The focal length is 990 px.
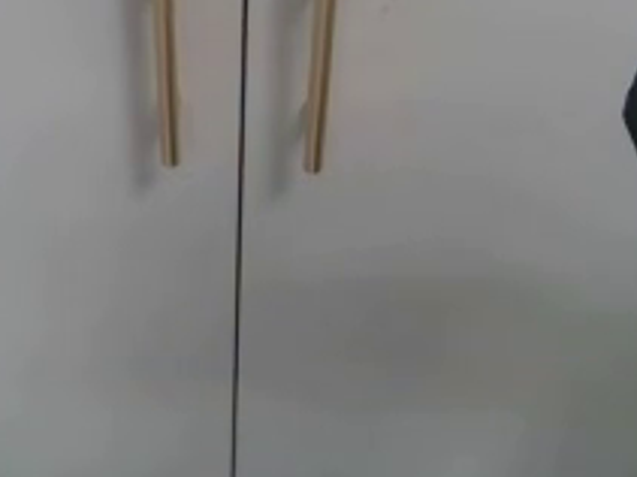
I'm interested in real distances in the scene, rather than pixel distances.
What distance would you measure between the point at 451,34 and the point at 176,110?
0.152 meters

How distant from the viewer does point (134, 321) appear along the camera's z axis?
27.17 inches

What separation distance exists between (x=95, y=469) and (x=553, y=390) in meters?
0.379

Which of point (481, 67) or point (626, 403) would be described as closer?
point (481, 67)

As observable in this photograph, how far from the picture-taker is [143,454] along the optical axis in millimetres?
822

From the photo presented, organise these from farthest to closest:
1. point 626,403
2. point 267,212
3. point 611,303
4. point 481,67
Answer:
point 626,403 > point 611,303 > point 267,212 > point 481,67

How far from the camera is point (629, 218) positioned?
63.8 centimetres

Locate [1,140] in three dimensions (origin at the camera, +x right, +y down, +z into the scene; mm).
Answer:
(-188, -58, 560)

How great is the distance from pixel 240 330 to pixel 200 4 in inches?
10.99

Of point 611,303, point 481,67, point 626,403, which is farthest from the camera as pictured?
point 626,403

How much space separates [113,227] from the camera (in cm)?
61.9

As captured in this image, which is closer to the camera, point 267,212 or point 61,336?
point 267,212

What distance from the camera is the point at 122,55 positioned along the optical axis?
1.706 ft

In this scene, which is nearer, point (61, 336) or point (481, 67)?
point (481, 67)

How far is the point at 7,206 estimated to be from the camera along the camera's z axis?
0.601m

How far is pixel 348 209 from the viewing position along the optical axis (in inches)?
24.32

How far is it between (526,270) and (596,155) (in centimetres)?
10.6

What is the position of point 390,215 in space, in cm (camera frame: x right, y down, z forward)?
(4.3, -1.5, 62.4)

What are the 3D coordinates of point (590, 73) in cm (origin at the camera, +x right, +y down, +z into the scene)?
(14.6, -9.1, 54.8)

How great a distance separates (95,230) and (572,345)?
350mm

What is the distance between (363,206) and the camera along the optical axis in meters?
0.616

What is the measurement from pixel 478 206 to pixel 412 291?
0.088 metres

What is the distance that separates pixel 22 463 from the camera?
827 millimetres
